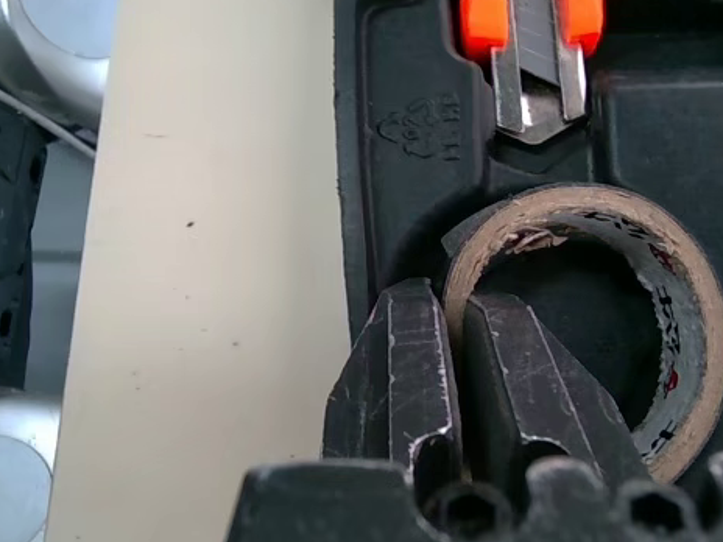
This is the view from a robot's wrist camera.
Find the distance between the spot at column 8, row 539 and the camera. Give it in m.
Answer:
about 0.284 metres
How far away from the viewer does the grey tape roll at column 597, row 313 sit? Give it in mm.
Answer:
about 107 millimetres
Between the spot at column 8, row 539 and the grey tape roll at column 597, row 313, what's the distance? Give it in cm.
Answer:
about 29.1 centimetres
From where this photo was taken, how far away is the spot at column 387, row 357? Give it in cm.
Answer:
about 7.4 centimetres
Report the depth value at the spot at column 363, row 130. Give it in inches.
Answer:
about 4.4 inches
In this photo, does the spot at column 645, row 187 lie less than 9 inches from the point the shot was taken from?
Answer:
yes
